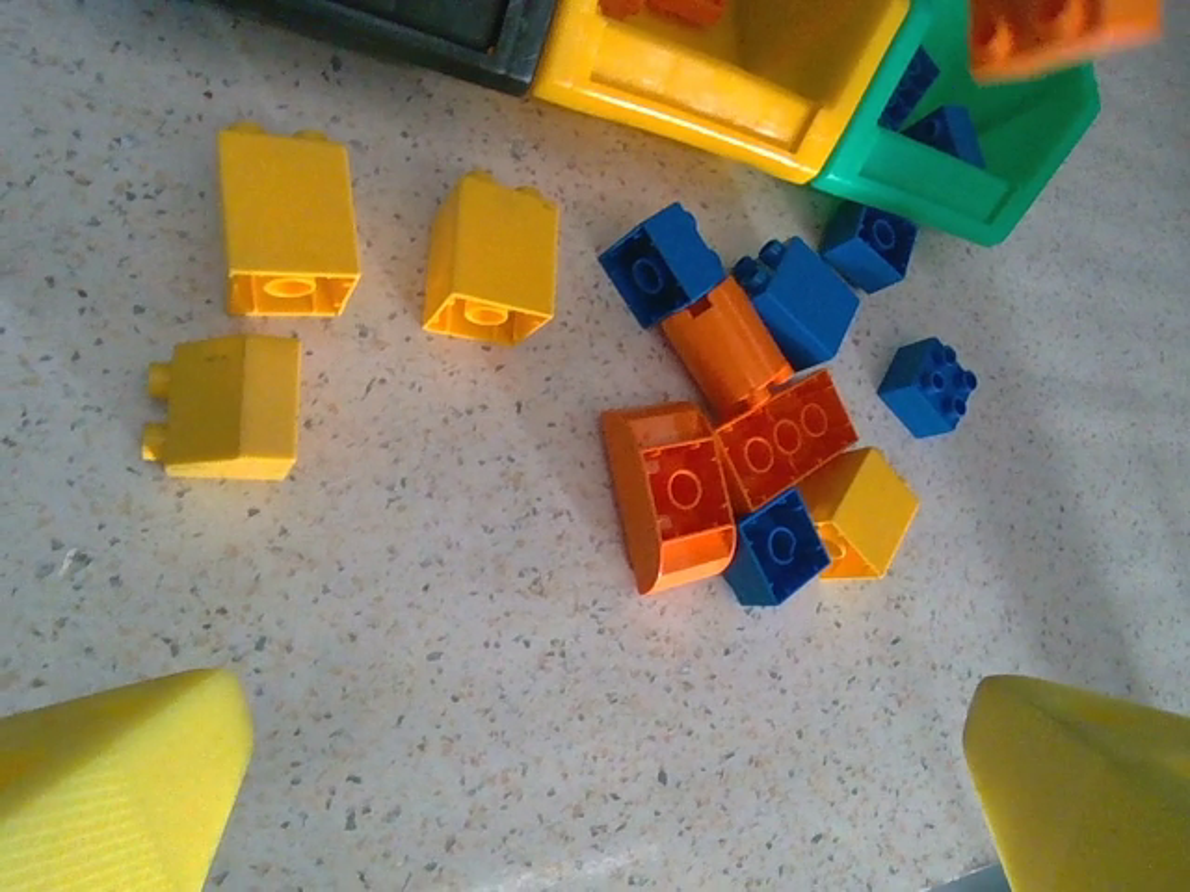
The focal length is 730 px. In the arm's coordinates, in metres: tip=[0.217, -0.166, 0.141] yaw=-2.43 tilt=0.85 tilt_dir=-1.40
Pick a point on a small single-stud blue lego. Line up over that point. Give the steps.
Small single-stud blue lego: pixel (662, 268)
Spot straight below the gripper: (373, 655)
Gap right in the image ~ 0.082 m
Gap up in the image ~ 0.127 m
Image right, in the arm's axes = (cos(yaw), sin(yaw)) = (cos(-2.43), sin(-2.43)) = (-0.757, -0.653)
Image up, in the arm's axes = (-sin(yaw), cos(yaw)) = (0.653, -0.757)
Move = gap right * image right + gap up * image up = 0.082 * (-0.757, -0.653) + 0.127 * (0.653, -0.757) = (0.021, -0.150) m
Goal = tip + move = (0.217, -0.166) + (0.021, -0.150) = (0.238, -0.316) m
Distance to move = sqrt(0.021**2 + (-0.150)**2) = 0.151 m
Lined up before the move (within 0.02 m)? 0.151 >= 0.02, so no
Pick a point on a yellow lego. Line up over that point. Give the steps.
Yellow lego: pixel (493, 240)
Spot straight below the gripper: (373, 655)
Gap right in the image ~ 0.018 m
Gap up in the image ~ 0.118 m
Image right, in the arm's axes = (cos(yaw), sin(yaw)) = (cos(-2.43), sin(-2.43)) = (-0.757, -0.653)
Image up, in the arm's axes = (-sin(yaw), cos(yaw)) = (0.653, -0.757)
Move = gap right * image right + gap up * image up = 0.018 * (-0.757, -0.653) + 0.118 * (0.653, -0.757) = (0.063, -0.101) m
Goal = tip + move = (0.217, -0.166) + (0.063, -0.101) = (0.280, -0.267) m
Distance to move = sqrt(0.063**2 + (-0.101)**2) = 0.119 m
Lined up before the move (within 0.02 m)? 0.119 >= 0.02, so no
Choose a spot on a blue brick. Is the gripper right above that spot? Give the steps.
Blue brick: pixel (778, 558)
Spot straight below the gripper: (373, 655)
Gap right in the image ~ 0.134 m
Gap up in the image ~ 0.031 m
Image right, in the arm's axes = (cos(yaw), sin(yaw)) = (cos(-2.43), sin(-2.43)) = (-0.757, -0.653)
Image up, in the arm's axes = (-sin(yaw), cos(yaw)) = (0.653, -0.757)
Move = gap right * image right + gap up * image up = 0.134 * (-0.757, -0.653) + 0.031 * (0.653, -0.757) = (-0.081, -0.111) m
Goal = tip + move = (0.217, -0.166) + (-0.081, -0.111) = (0.136, -0.277) m
Distance to move = sqrt((-0.081)**2 + (-0.111)**2) = 0.137 m
Lined up (within 0.02 m)? 0.137 >= 0.02, so no
